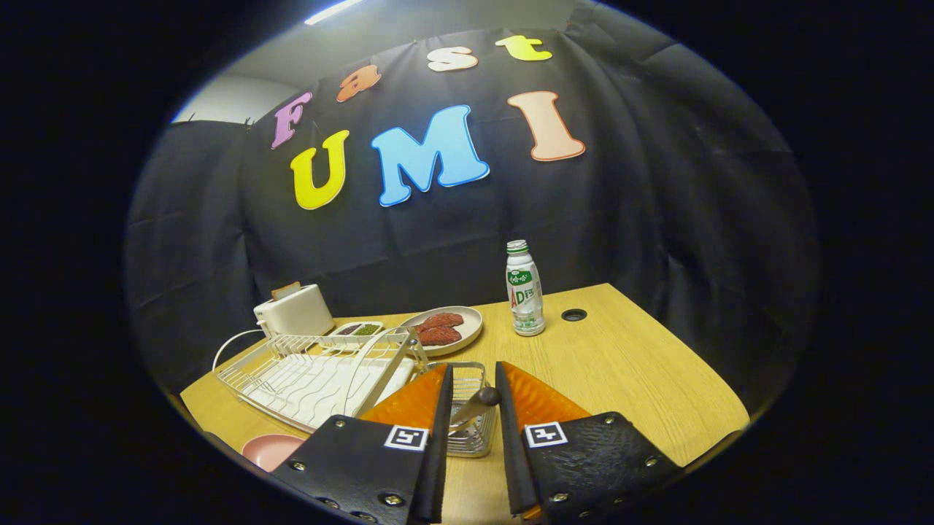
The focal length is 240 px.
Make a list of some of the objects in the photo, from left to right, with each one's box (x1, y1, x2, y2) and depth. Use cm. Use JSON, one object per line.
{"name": "white toaster", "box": [254, 284, 334, 338], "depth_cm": 53.5}
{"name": "colorful letter sign", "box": [290, 130, 349, 210], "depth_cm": 67.8}
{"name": "colorful letter sign", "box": [371, 105, 490, 207], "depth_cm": 57.8}
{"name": "white plate", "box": [401, 306, 483, 357], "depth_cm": 49.7}
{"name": "red meat steak", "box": [416, 312, 463, 334], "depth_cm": 53.5}
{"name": "red meat steak", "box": [419, 326, 462, 346], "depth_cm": 46.3}
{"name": "white bottle", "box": [506, 240, 545, 336], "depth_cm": 39.3}
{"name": "colorful letter sign", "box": [507, 91, 585, 161], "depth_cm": 54.0}

